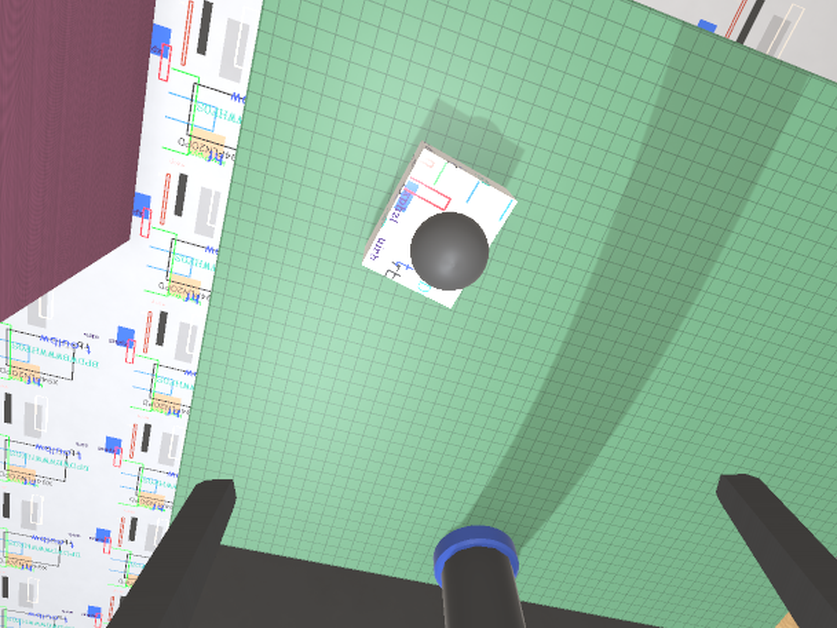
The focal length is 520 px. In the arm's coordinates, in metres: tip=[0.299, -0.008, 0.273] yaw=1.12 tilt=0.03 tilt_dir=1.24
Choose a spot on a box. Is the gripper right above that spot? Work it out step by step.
Box: at (426, 199)
Going straight down, the gripper lands at: (420, 177)
Offset right in the image ≈ 0.004 m
Offset up in the image ≈ -0.015 m
Image right, in the arm's axes = (cos(yaw), sin(yaw)) = (cos(1.12), sin(1.12)) = (0.436, 0.900)
Image up, in the arm's axes = (-sin(yaw), cos(yaw)) = (-0.900, 0.436)
Move = offset right · image right + offset up · image up = 0.004 · (0.436, 0.900) + (-0.015) · (-0.900, 0.436) = (0.015, -0.003) m
New position = tip + move = (0.299, -0.008) + (0.015, -0.003) = (0.314, -0.011) m
Distance to move = √(0.015² + (-0.003)²) = 0.015 m
Lined up (within 0.02 m)? 0.015 < 0.02, so yes
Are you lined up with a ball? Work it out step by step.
Ball: at (449, 251)
Going straight down, the gripper lands at: (420, 177)
Offset right in the image ≈ 0.017 m
Offset up in the image ≈ -0.036 m
Image right, in the arm's axes = (cos(yaw), sin(yaw)) = (cos(1.12), sin(1.12)) = (0.436, 0.900)
Image up, in the arm's axes = (-sin(yaw), cos(yaw)) = (-0.900, 0.436)
Move = offset right · image right + offset up · image up = 0.017 · (0.436, 0.900) + (-0.036) · (-0.900, 0.436) = (0.040, 0.000) m
New position = tip + move = (0.299, -0.008) + (0.040, 0.000) = (0.339, -0.008) m
Distance to move = √(0.040² + 0.000²) = 0.040 m
Lined up (within 0.02 m)? 0.040 ≥ 0.02, so no
